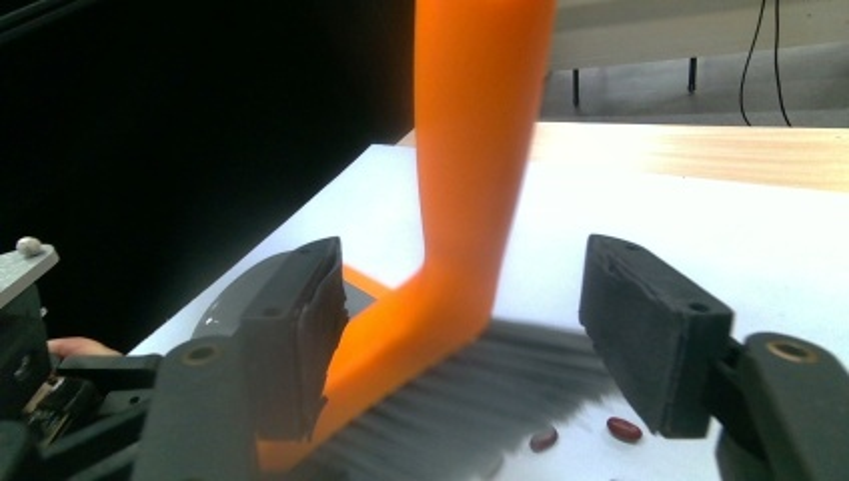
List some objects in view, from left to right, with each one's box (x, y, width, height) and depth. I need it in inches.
- red bean: [529, 427, 30, 26], 9.0 in
- red bean: [607, 417, 36, 26], 8.5 in

